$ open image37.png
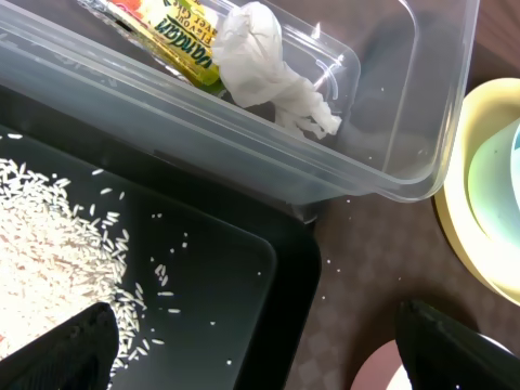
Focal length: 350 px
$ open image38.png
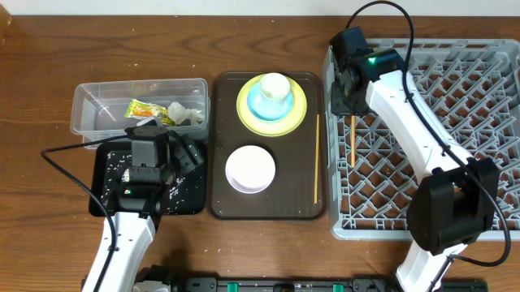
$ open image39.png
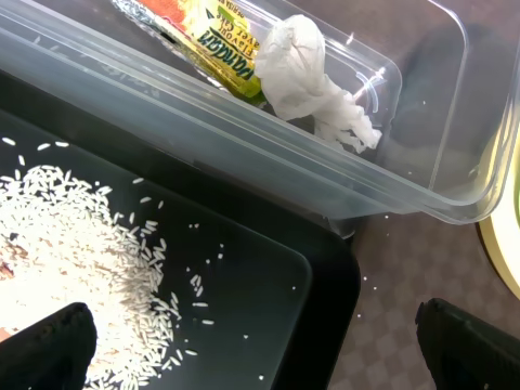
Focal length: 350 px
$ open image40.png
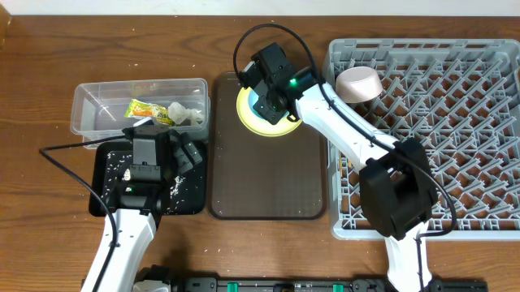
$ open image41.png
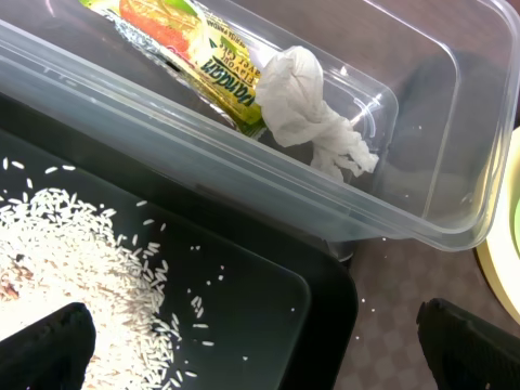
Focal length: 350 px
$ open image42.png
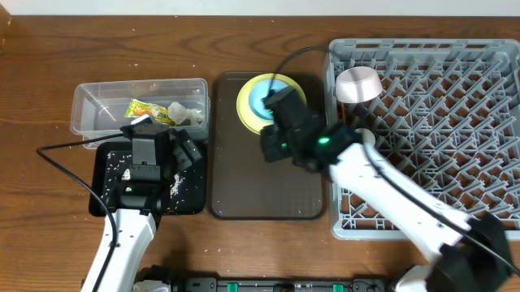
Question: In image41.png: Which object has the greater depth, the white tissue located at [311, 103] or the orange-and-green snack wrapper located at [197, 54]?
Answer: I'd go with the orange-and-green snack wrapper.

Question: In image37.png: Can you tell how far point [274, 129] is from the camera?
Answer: The camera is 12.4 cm from point [274, 129].

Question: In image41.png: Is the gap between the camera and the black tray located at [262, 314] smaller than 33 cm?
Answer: yes

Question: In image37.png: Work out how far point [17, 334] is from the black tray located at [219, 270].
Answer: My estimate is 10.6 cm.

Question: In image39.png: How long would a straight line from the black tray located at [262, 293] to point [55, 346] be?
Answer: Close to 13.8 cm.

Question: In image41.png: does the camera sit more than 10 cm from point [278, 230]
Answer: yes

